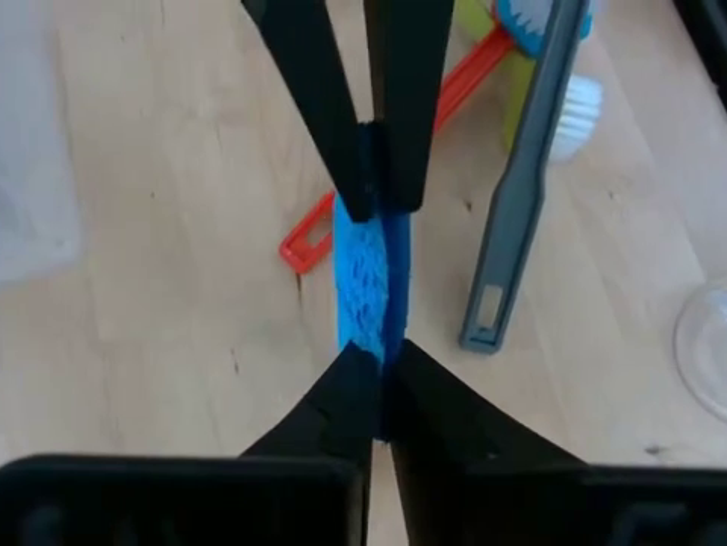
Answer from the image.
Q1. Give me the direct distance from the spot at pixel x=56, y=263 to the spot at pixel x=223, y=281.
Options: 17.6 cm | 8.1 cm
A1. 8.1 cm

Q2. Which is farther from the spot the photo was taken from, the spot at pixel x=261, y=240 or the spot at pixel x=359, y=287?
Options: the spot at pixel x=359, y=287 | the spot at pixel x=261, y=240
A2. the spot at pixel x=261, y=240

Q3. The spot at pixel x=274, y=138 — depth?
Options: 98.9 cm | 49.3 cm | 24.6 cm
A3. 24.6 cm

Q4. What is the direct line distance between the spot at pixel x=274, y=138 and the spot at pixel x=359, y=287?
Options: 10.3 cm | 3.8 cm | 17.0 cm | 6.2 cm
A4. 17.0 cm

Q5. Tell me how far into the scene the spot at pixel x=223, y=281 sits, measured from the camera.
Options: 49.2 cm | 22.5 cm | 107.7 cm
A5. 22.5 cm

